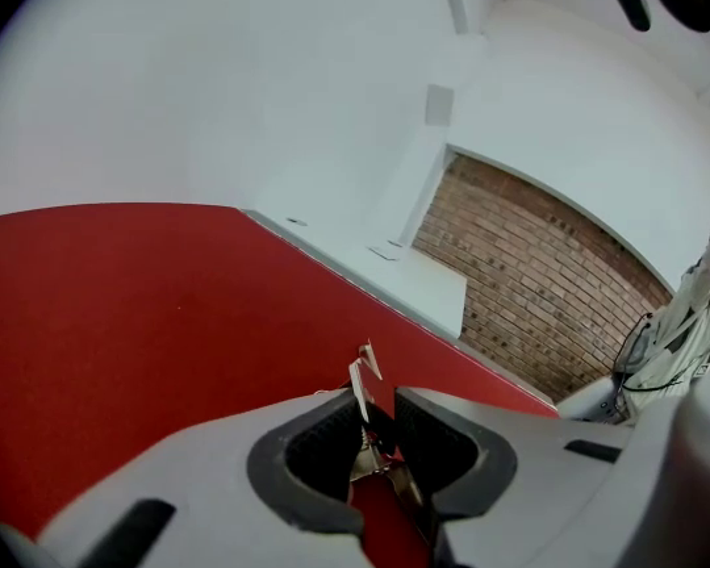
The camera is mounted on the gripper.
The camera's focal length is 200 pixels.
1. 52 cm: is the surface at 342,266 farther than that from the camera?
no
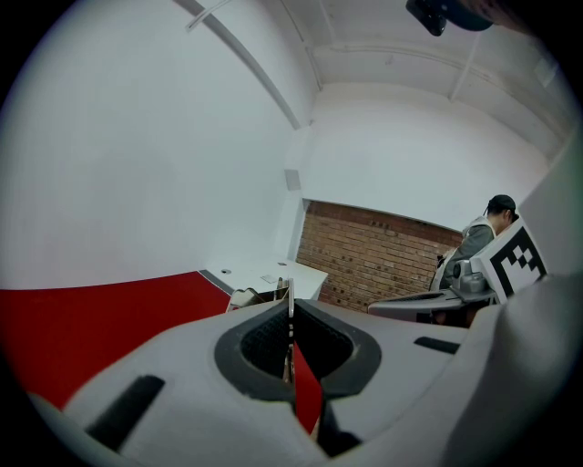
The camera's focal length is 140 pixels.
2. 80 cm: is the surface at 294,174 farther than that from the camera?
yes
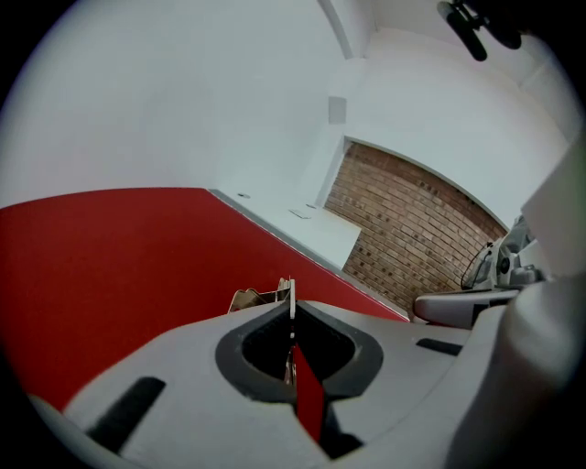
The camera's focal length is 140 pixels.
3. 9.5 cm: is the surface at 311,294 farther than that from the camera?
yes
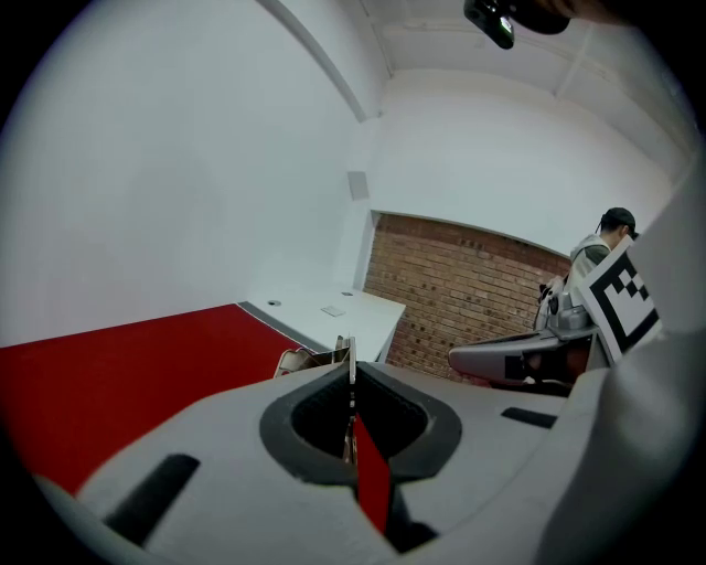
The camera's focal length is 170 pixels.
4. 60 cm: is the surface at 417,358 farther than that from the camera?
yes
